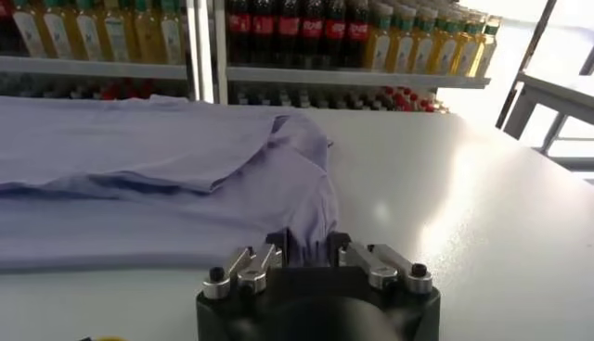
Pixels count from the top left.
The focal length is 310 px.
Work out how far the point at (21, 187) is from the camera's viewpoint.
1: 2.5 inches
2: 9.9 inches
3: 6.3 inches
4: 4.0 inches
2
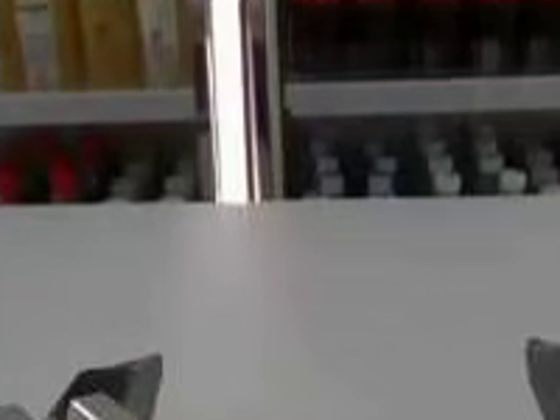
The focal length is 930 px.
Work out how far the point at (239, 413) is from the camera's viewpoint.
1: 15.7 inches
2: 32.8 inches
1
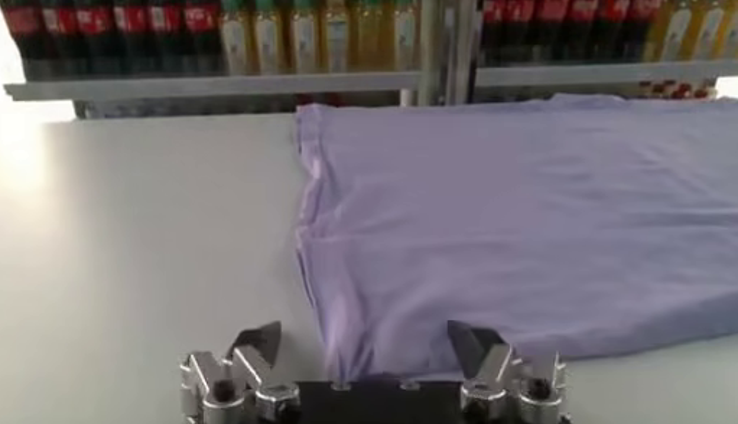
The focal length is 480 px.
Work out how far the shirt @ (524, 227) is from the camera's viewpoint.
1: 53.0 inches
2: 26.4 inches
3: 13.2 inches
3
